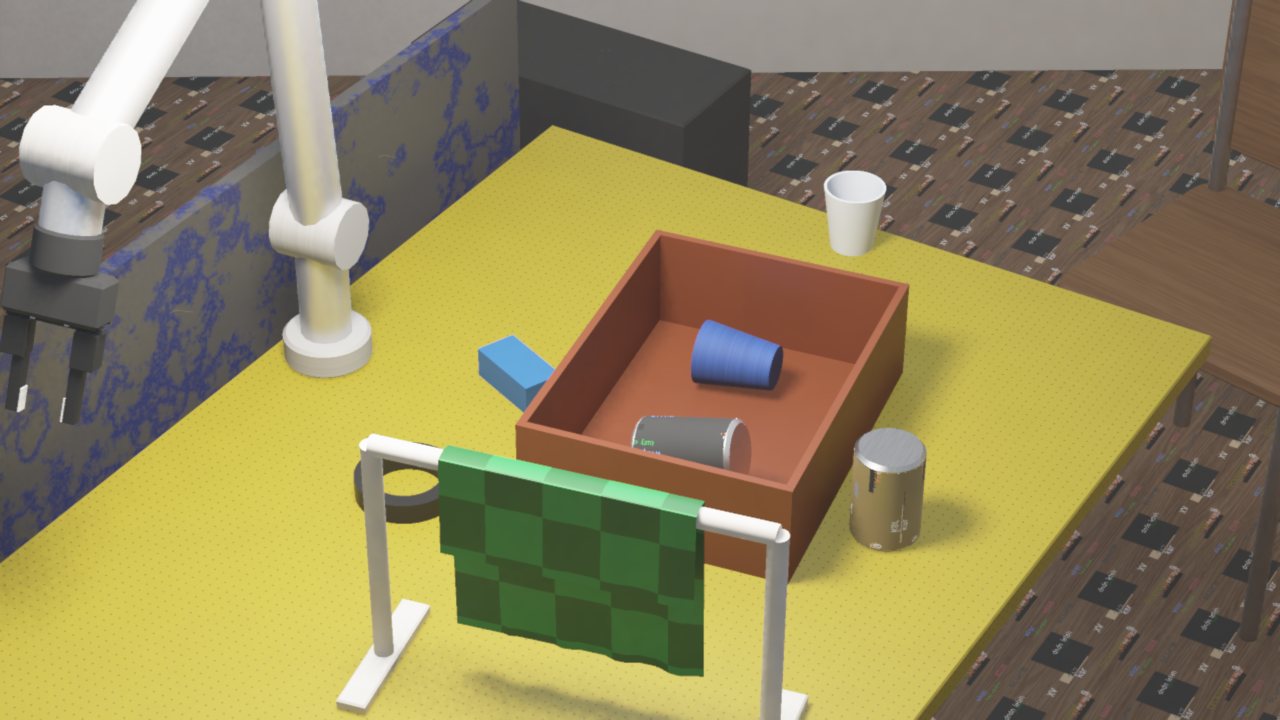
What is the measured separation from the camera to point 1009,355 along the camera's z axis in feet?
10.184

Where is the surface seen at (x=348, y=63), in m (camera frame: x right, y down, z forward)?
(-0.584, -0.594, 5.458)

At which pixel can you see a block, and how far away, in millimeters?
[513, 370], 3012 millimeters

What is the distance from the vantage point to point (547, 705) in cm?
262.3

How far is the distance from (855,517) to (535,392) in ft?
1.330

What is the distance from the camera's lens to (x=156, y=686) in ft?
8.669

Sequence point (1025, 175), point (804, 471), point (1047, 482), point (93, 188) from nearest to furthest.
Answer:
1. point (93, 188)
2. point (804, 471)
3. point (1047, 482)
4. point (1025, 175)

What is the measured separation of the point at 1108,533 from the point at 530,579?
192.1 cm

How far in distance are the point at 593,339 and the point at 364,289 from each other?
1.271ft

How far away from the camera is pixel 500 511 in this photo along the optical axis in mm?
2494

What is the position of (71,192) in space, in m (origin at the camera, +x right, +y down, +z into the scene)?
(-0.523, -0.154, 2.504)

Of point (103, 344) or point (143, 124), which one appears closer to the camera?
point (103, 344)

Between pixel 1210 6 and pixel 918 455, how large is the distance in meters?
2.908

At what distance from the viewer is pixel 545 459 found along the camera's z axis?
280.2 cm

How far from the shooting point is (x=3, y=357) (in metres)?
2.789

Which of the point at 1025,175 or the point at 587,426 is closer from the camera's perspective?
the point at 587,426

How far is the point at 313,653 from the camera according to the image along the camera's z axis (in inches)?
105.61

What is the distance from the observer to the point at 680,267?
310.0cm
